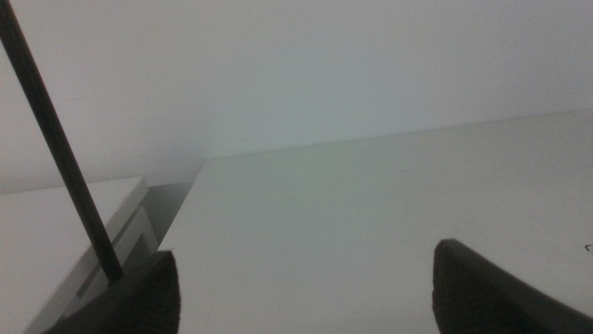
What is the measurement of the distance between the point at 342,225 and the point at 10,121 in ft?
1.78

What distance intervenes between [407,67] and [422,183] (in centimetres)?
18.3

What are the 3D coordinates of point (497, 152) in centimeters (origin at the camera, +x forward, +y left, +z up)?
(53.0, -24.7, 2.1)

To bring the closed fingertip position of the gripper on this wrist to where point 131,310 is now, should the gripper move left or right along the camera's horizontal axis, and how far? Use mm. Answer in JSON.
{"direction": "left", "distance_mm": 39}

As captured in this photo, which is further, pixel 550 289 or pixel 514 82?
pixel 514 82

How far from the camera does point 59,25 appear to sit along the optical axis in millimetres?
576

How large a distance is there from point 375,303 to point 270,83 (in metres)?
0.37

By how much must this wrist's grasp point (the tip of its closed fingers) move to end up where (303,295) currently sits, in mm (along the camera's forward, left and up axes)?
(238, 2, -79)

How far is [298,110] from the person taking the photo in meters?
0.62

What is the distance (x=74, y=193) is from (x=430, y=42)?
46.9 centimetres

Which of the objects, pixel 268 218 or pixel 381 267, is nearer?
pixel 381 267

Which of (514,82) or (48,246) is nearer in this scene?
(48,246)

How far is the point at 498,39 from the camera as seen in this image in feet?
1.84

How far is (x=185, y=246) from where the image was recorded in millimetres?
456

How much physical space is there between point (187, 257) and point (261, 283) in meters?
0.10

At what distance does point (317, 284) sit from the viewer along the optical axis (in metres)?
0.37

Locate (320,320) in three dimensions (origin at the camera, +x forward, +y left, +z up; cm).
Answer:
(32.9, -1.5, -11.9)

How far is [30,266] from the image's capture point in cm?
46.2

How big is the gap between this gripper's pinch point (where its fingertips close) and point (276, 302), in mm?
251

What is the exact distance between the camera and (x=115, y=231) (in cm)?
54.4

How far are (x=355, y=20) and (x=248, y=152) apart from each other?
0.819ft

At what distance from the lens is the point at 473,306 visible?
3.77 inches

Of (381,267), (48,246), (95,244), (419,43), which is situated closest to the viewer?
(381,267)

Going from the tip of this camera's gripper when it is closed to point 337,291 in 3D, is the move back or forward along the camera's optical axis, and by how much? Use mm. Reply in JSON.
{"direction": "forward", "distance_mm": 235}

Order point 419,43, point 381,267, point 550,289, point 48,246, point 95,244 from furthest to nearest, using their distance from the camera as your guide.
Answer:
point 419,43
point 48,246
point 95,244
point 381,267
point 550,289

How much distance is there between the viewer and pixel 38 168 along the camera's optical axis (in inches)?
26.68

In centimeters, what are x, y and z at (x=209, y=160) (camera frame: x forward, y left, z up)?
(66.5, 14.5, 1.4)
